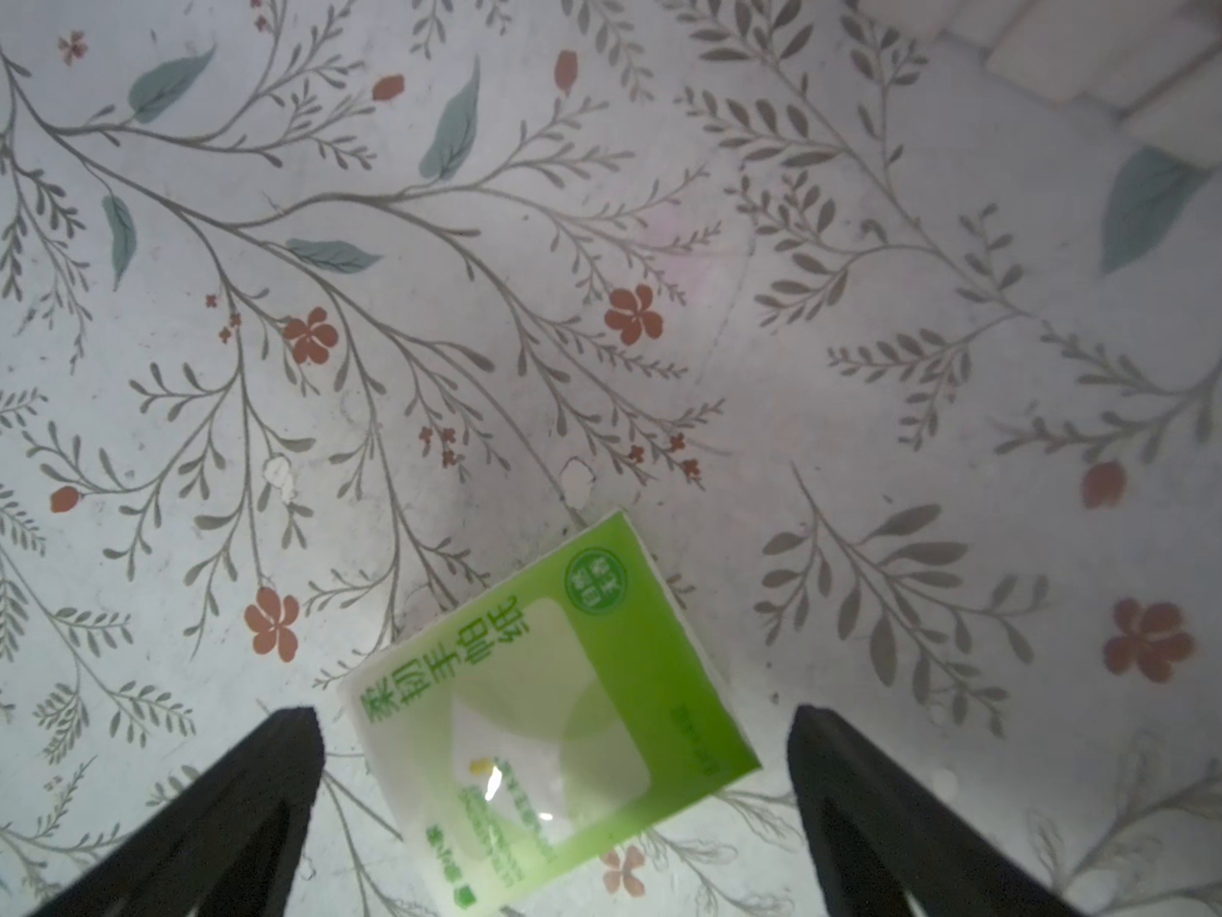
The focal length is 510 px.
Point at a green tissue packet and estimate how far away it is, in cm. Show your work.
Location: (547, 727)
Edges: (389, 805), (690, 638)
Size in pixels = sqrt((690 - 389)**2 + (805 - 638)**2) = 344 px
Actual size ~ 7.2 cm
Distance from the camera = focal length * actual size / size in pixels = 510 * 7.2 / 344 = 10.7 cm
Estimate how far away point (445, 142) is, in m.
0.142
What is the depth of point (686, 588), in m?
0.127
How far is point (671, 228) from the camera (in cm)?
13.0
